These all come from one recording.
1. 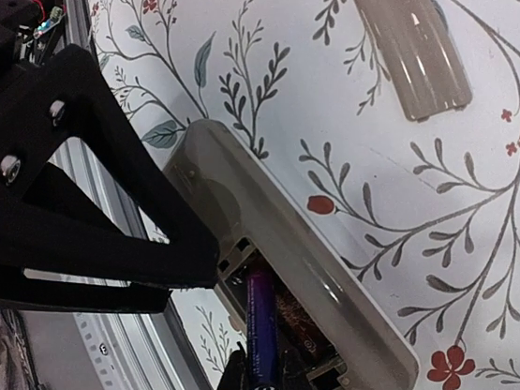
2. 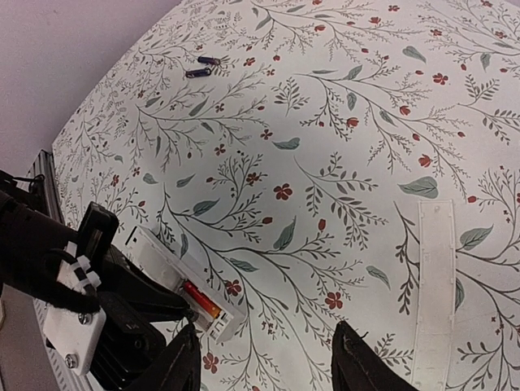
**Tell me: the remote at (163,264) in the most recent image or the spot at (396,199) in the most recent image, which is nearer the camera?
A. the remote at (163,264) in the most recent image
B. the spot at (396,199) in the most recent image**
B.

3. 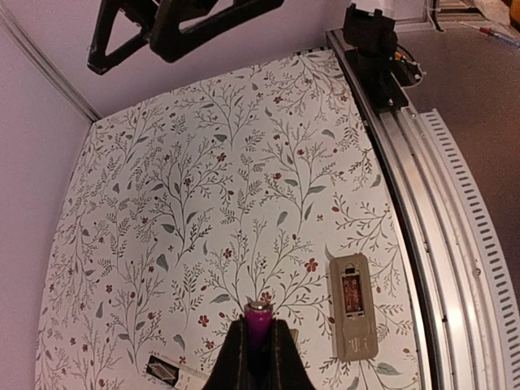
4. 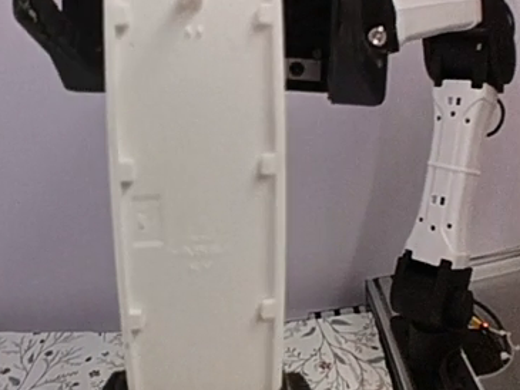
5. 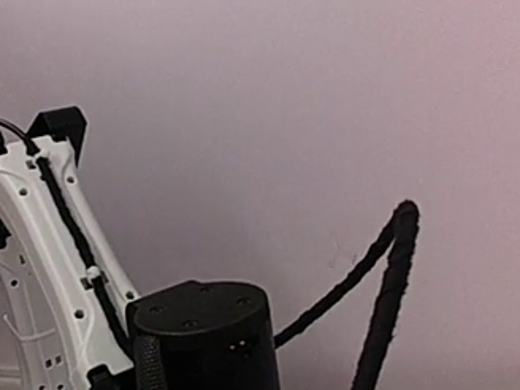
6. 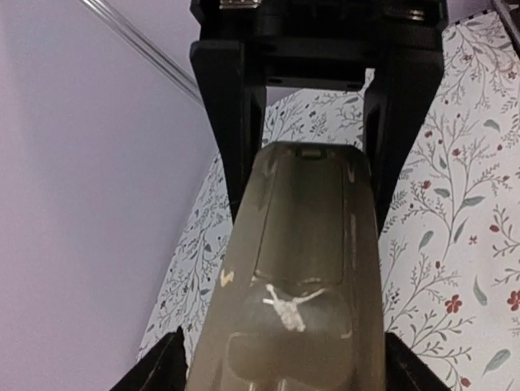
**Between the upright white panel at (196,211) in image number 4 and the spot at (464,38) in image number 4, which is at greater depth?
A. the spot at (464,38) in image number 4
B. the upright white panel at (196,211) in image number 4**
A.

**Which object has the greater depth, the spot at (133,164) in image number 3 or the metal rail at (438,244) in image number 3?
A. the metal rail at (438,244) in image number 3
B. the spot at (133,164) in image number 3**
B.

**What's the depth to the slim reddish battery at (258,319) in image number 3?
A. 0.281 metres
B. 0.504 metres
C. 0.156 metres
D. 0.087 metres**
D.

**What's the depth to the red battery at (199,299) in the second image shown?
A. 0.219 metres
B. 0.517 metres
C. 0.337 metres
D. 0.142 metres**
A.

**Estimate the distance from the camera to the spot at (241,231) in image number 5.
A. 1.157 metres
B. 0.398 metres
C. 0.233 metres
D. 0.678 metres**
D.

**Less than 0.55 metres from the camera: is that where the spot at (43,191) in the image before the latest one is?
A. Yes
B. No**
A.

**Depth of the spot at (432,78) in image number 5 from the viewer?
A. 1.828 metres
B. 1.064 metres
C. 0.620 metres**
C.

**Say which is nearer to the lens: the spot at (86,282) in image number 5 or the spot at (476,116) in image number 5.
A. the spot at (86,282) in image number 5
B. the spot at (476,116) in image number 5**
A.

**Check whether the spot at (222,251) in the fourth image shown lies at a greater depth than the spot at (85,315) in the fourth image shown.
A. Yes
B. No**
B.

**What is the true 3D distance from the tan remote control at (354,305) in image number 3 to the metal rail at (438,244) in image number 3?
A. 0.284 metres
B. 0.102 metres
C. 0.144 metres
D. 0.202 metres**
C.

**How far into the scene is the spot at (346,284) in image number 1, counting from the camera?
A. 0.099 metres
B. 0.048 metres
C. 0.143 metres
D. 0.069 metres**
A.

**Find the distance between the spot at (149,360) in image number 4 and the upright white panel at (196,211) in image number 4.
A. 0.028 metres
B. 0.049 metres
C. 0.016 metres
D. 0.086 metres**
A.

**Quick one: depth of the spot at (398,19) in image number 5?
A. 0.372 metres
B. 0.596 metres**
B.

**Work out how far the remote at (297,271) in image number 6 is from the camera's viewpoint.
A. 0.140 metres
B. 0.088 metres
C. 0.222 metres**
B.

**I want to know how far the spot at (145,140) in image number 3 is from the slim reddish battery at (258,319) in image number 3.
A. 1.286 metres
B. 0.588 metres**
B.

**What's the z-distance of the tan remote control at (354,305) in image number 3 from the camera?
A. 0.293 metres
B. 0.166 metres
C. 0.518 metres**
A.

